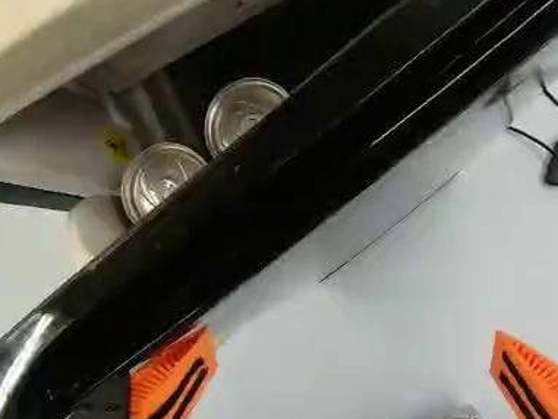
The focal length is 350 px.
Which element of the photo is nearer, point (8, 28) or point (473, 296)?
point (8, 28)

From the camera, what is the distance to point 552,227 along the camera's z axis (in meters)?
0.77

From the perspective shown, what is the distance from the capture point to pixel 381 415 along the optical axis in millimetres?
808

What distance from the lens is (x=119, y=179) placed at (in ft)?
1.00

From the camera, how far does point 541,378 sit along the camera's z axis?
0.11 m

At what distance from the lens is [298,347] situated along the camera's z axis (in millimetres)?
879

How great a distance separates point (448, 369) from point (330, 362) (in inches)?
12.14

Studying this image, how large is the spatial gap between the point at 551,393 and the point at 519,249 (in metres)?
0.85

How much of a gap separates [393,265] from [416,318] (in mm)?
149

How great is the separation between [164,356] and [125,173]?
0.19m

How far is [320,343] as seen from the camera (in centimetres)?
86.6

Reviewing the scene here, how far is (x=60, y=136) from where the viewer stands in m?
0.25

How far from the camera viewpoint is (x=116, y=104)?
0.35 meters

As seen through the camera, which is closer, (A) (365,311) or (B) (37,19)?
(B) (37,19)

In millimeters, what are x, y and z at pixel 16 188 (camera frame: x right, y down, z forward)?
(-151, -10, 243)

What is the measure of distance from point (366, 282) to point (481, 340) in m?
0.33

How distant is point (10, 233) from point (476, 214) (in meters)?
1.26

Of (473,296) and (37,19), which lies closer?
(37,19)

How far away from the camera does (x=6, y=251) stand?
111.4cm

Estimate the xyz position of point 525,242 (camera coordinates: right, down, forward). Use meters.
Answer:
(0.621, 0.076, 0.784)

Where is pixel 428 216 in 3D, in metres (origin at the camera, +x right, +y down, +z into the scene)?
(0.379, 0.013, 0.849)
